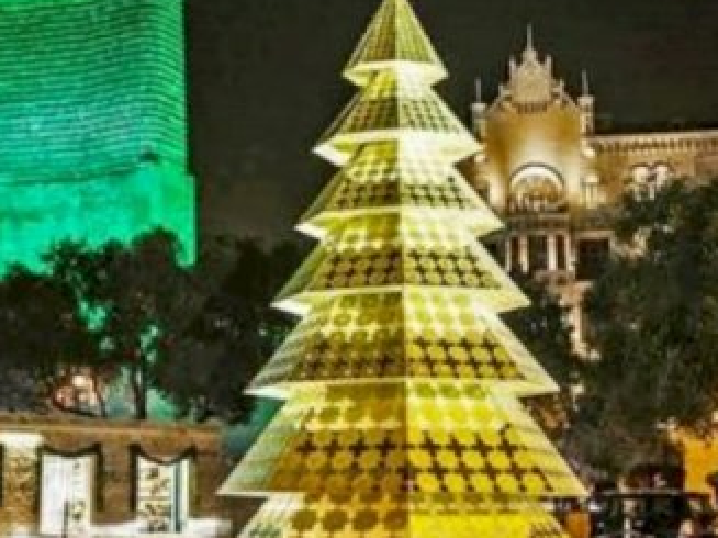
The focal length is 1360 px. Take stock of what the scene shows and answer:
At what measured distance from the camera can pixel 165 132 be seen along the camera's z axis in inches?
2468

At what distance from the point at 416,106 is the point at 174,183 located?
48092 mm

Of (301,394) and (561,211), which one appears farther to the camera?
(561,211)

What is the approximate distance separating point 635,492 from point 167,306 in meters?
21.4

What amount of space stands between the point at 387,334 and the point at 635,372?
17687 mm

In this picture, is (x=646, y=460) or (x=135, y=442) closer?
(x=135, y=442)

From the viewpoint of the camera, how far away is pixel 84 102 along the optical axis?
6372 cm

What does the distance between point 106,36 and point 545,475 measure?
52.9 m

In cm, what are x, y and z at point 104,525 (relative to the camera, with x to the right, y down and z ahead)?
(-672, 678, 3583)

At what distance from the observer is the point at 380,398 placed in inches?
561

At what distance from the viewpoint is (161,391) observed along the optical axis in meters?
45.5

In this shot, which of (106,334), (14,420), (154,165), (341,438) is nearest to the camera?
(341,438)

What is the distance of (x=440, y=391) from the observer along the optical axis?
1433 centimetres

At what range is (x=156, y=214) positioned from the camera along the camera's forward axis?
2387 inches

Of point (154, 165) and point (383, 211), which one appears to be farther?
point (154, 165)

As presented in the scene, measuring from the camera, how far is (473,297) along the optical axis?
1502 centimetres

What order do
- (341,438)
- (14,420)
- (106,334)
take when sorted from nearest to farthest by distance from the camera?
1. (341,438)
2. (14,420)
3. (106,334)

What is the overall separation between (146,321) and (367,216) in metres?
30.6

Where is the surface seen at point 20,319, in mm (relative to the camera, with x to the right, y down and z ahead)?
(-11157, 1671, 44556)

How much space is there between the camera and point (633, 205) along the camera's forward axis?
33.1m

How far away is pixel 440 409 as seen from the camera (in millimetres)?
14270

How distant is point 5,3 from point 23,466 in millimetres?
37502

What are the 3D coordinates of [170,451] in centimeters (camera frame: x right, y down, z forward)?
(-535, 517, 3854)
